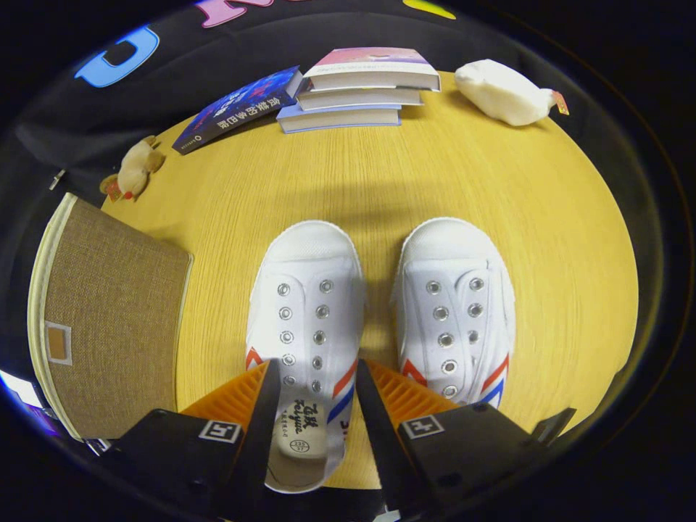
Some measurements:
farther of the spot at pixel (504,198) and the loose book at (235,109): The loose book at (235,109).
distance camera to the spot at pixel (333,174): 249 millimetres.
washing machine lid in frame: N.
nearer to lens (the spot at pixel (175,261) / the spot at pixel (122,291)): The spot at pixel (122,291).
